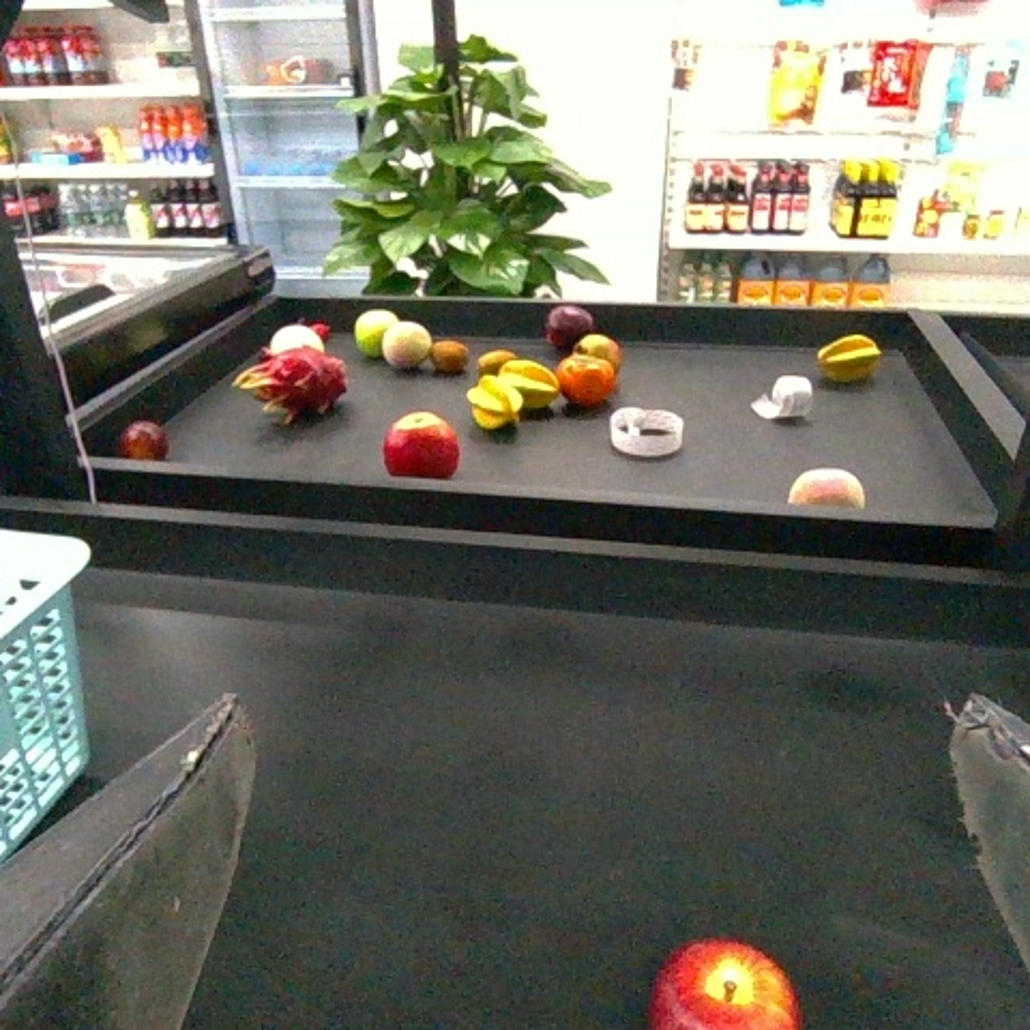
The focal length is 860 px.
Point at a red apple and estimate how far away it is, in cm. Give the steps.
Position in the image: (724, 988)
Edges: (655, 984), (790, 984)
Size in the image = 790 - 655 = 135 px
True size ≈ 7.2 cm
Distance = focal length * true size / size in the image = 860 * 7.2 / 135 = 45.9 cm
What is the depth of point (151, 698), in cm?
73.3
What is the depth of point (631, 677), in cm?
74.4
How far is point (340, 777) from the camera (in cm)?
65.4
